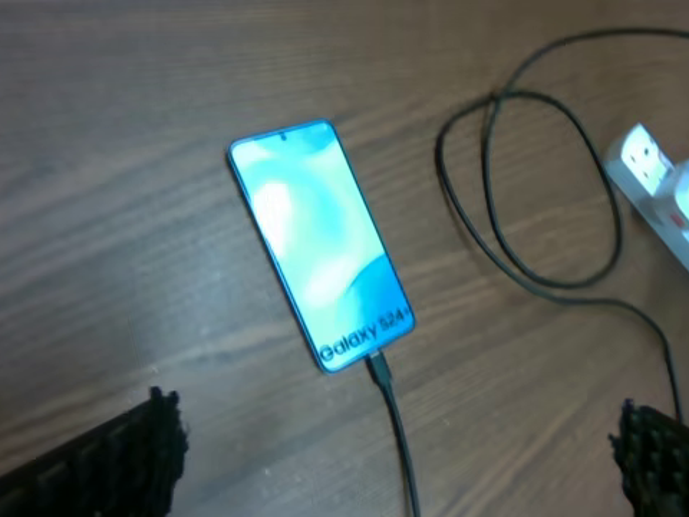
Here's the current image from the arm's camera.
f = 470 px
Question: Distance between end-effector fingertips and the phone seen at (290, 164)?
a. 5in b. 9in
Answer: b. 9in

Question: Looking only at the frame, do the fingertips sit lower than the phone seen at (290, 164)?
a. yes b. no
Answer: a. yes

